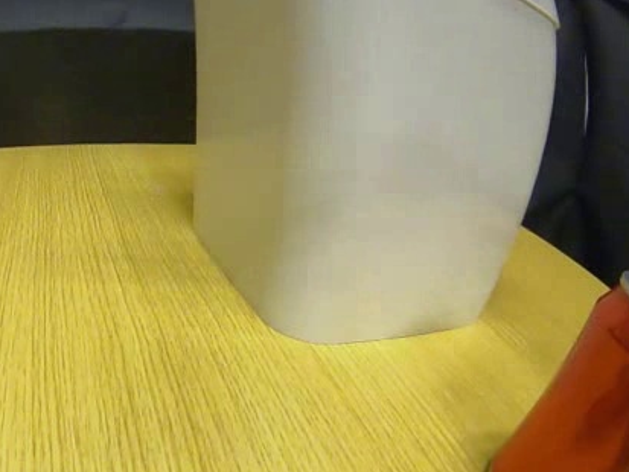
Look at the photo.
Prompt: What depth does the camera see pixel (276, 238) at? (in centimetres)
Response: 24.6

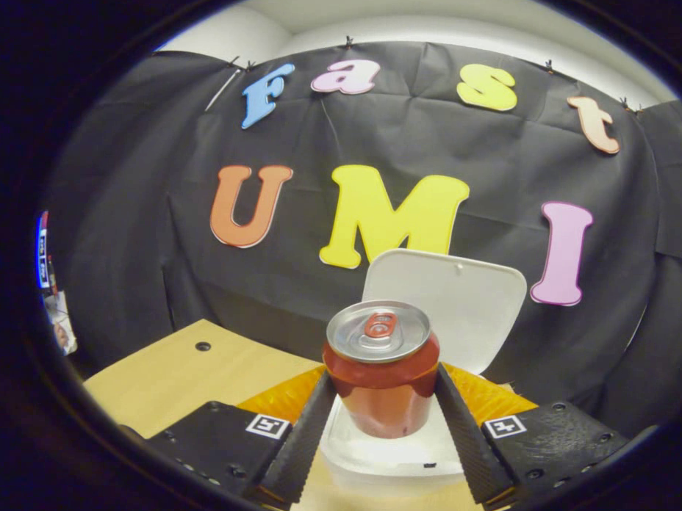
Prompt: What depth does the camera see pixel (252, 152) at? (in centimetres)
Response: 70.2

